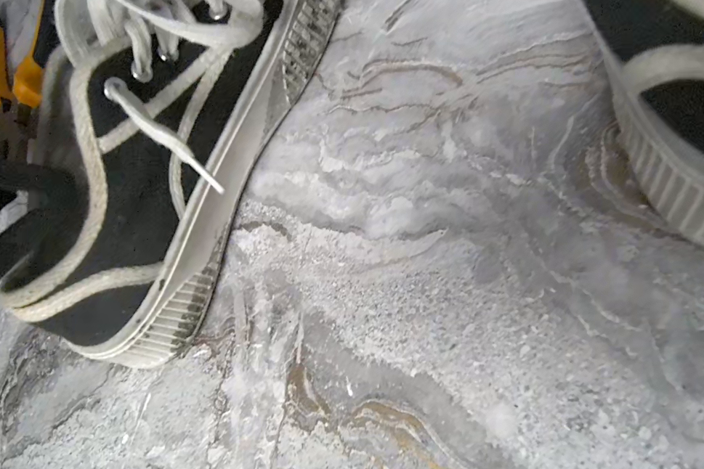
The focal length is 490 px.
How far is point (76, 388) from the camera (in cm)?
30.1
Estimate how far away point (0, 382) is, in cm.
33.8
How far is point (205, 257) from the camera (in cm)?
24.8
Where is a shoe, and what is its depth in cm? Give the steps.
Position in the image: (181, 69)
Edges: (60, 49), (265, 143)
Size in the image = sqrt((265 - 60)^2 + (143 - 49)^2) = 226 px
Real size: about 10.5 cm
Depth = focal length * real size / size in the image = 490 * 10.5 / 226 = 22.8 cm
